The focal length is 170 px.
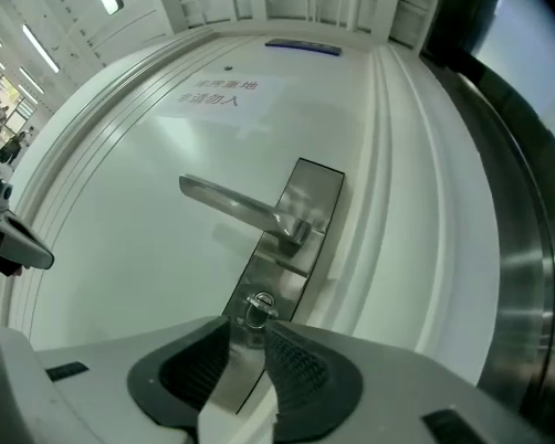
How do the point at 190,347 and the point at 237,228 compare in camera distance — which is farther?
the point at 237,228

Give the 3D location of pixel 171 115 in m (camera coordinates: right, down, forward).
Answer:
(-0.230, -0.250, 0.301)

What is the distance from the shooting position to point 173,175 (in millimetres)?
234

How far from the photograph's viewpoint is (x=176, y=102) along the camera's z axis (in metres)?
0.324

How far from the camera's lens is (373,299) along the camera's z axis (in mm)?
134

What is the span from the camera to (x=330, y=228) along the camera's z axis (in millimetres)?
195

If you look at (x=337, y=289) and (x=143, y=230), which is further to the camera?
(x=143, y=230)

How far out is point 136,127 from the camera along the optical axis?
0.967 feet

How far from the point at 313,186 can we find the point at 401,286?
0.498 feet

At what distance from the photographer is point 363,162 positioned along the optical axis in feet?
0.742

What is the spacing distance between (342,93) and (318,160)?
0.240 metres

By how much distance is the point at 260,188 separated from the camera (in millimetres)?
224

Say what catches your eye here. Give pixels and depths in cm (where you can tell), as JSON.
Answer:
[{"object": "key", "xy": [258, 308], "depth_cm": 15.6}, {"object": "handle", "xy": [231, 205], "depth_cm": 13.7}, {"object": "lock plate", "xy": [291, 247]}]

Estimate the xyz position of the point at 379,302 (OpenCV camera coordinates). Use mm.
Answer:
(94, 70, 132)

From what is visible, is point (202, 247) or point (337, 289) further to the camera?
point (202, 247)

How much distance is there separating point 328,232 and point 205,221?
155 mm

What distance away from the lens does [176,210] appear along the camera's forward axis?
0.688 feet

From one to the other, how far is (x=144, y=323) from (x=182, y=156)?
0.867 feet
